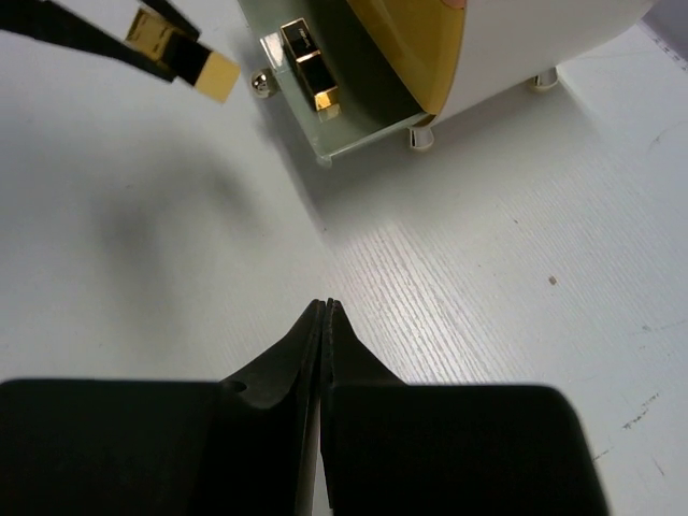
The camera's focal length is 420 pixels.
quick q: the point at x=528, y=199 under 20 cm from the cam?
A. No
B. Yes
A. No
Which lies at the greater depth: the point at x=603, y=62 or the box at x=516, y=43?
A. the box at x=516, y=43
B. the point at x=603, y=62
B. the point at x=603, y=62
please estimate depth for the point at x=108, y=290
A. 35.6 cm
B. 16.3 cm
A. 35.6 cm
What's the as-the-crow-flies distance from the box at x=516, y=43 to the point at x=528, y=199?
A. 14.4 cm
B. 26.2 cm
A. 14.4 cm
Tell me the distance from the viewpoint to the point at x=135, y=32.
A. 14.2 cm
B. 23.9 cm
B. 23.9 cm
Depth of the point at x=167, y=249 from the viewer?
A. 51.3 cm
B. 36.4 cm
B. 36.4 cm
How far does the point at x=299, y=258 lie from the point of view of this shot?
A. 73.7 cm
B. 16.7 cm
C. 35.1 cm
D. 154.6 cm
C. 35.1 cm
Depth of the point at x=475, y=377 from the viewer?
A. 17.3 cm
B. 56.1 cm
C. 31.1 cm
C. 31.1 cm
